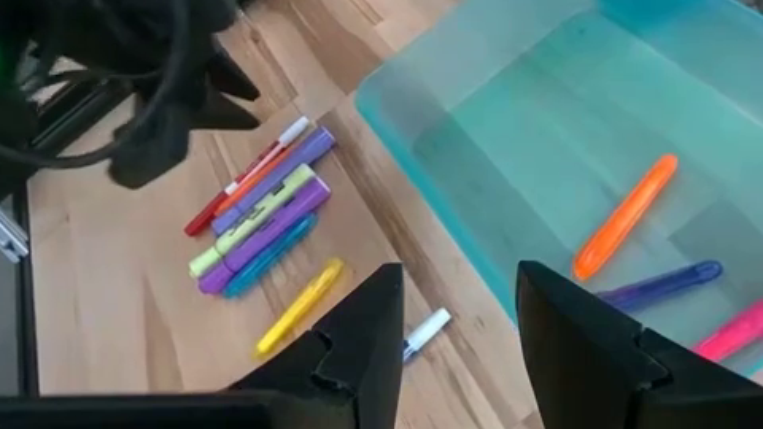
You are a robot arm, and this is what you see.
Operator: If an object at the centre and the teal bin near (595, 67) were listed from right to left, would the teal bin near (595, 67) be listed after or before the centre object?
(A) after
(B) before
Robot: (B) before
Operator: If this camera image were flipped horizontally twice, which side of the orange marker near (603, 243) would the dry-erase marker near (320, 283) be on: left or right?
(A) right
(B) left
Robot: (B) left
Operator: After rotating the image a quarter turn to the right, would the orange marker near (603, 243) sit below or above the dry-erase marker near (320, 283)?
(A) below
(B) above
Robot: (A) below
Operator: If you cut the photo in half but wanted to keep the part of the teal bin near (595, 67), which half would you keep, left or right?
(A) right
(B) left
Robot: (A) right
